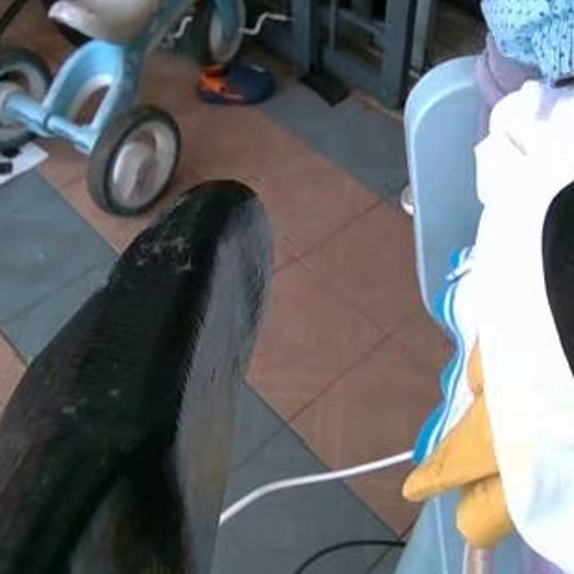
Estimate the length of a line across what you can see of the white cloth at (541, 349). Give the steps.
Actual size ≈ 17.5 cm
Edges: (519, 90), (561, 568)
Size in the image = √((561 − 519)² + (568 − 90)²) = 480 px
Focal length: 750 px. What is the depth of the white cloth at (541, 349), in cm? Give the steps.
Depth = focal length × actual size ÷ size in the image = 750 × 17.5 ÷ 480 = 27.3 cm
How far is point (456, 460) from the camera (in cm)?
28.3
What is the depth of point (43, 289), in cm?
106.1
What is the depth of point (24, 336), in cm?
101.3
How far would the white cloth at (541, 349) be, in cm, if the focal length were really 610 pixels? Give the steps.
Depth = focal length × actual size ÷ size in the image = 610 × 17.5 ÷ 480 = 22.2 cm
